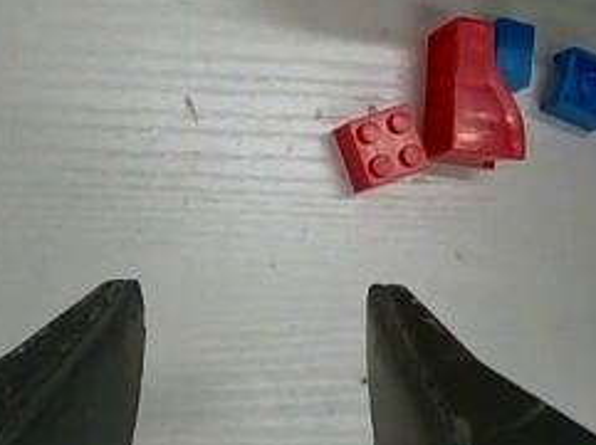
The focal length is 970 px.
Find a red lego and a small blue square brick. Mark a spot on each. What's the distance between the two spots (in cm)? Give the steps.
Red lego: at (379, 147), depth ≈ 21.7 cm
Small blue square brick: at (587, 87), depth ≈ 23.5 cm
Offset in the image plane ≈ 5.4 cm
Depth offset = 23.5 - 21.7 = 1.8 cm
Distance = √(offset in the image plane² + depth offset²) = √(5.4² + 1.8²) = 5.7 cm
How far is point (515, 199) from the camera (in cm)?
23.4
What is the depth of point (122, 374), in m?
0.133
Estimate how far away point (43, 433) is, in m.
0.091
